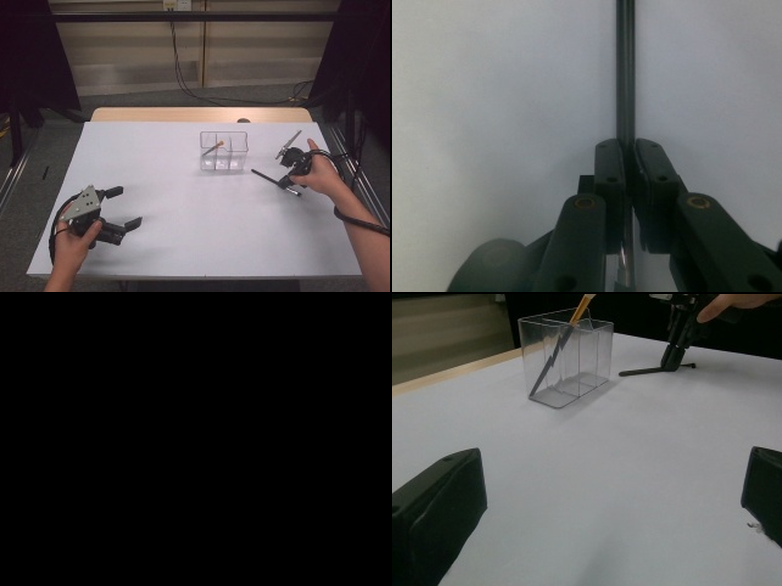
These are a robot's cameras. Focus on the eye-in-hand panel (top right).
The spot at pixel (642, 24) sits 10.5 centimeters from the camera.
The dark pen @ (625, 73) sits 10.5 centimeters from the camera.
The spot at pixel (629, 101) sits 10.5 centimeters from the camera.
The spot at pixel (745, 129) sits 10.3 centimeters from the camera.
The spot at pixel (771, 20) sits 10.0 centimeters from the camera.
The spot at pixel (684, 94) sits 10.5 centimeters from the camera.
